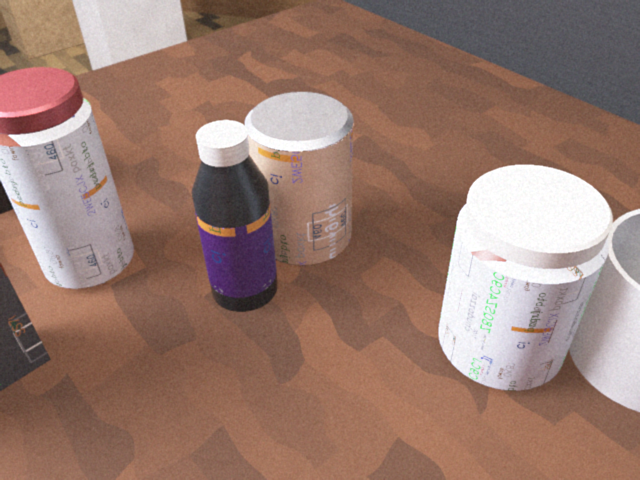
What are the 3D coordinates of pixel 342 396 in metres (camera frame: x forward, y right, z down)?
(0.366, 0.014, 0.096)

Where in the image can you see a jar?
(522, 274)

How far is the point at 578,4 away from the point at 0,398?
633mm

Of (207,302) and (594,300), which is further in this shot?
(207,302)

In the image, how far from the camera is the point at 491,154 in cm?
56.0

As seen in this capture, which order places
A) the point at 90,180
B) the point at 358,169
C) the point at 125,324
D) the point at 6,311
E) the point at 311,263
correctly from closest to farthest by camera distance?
1. the point at 6,311
2. the point at 90,180
3. the point at 125,324
4. the point at 311,263
5. the point at 358,169

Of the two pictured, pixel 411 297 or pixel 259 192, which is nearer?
pixel 259 192

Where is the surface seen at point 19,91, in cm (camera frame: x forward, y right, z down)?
(36.0, -18.1, -9.0)

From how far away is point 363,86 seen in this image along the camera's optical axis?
2.183 feet

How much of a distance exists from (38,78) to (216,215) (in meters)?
0.14

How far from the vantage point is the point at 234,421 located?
1.163 ft

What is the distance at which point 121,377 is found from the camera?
1.245ft

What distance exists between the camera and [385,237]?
0.47 meters

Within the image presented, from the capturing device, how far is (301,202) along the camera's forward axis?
1.335ft

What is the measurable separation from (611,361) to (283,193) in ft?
0.74

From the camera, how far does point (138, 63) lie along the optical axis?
720mm

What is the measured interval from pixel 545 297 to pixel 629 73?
0.42 m

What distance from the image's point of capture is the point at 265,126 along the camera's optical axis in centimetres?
39.4
